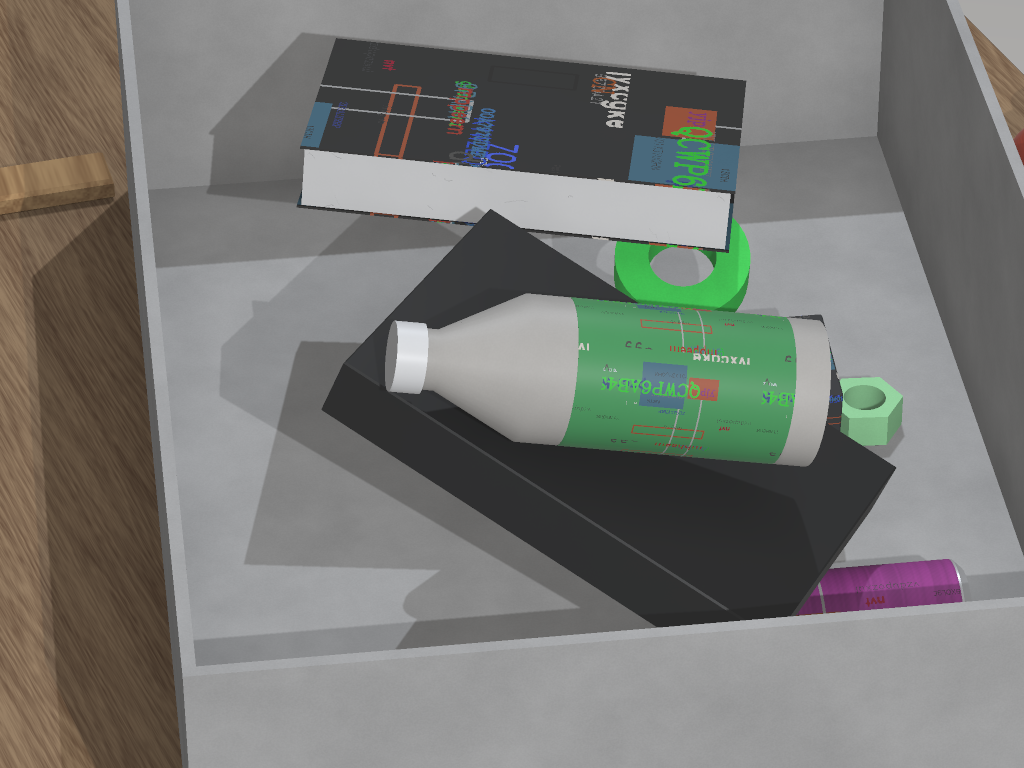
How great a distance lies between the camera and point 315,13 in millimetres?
2228

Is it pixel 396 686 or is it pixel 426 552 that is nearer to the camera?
pixel 396 686

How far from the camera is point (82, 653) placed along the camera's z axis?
6.497ft

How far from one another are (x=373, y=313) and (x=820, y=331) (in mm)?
379

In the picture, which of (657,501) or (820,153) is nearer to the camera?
(657,501)

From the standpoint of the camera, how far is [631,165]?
6.635 ft

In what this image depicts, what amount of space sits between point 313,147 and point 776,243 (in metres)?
0.319

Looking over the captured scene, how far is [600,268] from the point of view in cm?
221.8

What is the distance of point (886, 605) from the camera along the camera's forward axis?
1.921m

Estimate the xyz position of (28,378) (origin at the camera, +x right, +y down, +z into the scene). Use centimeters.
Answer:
(-23.7, -0.3, 215.0)

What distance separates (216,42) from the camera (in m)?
2.231

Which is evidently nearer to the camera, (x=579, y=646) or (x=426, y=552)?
(x=579, y=646)

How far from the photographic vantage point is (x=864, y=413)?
6.853 ft

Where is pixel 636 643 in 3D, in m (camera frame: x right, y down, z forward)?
(0.049, 0.102, 1.721)

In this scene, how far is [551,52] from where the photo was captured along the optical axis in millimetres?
2259

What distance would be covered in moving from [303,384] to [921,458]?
30.3 cm

